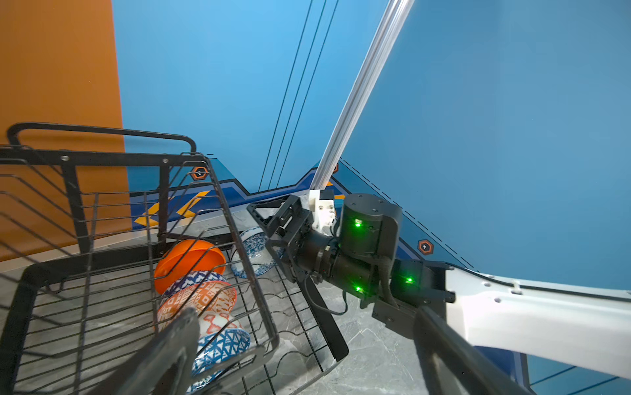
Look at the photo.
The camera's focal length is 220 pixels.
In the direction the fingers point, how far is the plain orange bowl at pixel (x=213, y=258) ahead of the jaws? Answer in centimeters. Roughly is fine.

That'd be 25cm.

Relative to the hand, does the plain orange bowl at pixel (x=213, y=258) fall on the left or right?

Easy: left.

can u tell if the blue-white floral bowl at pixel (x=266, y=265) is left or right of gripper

Left!

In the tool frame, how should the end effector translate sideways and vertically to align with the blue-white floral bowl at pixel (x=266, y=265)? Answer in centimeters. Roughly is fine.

It's 9cm left and 27cm down.

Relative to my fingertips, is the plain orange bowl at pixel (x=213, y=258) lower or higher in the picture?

In the picture, the plain orange bowl at pixel (x=213, y=258) appears higher than the fingertips.

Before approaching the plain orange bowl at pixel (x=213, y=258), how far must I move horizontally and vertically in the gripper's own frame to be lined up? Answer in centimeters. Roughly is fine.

Shift 16cm left and 19cm down.

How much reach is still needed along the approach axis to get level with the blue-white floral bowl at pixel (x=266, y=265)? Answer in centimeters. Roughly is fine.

Around 32cm to go.

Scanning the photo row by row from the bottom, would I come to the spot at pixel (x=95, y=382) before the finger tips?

Yes.

